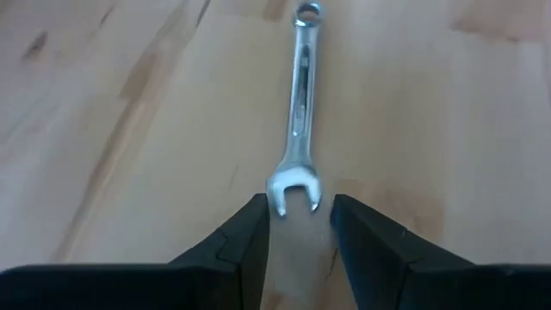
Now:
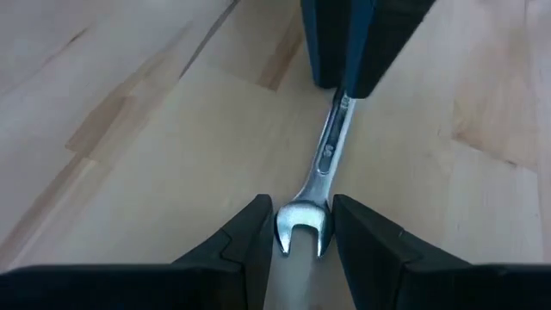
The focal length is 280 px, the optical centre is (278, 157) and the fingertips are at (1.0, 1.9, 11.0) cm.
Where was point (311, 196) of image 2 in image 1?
[295, 158]
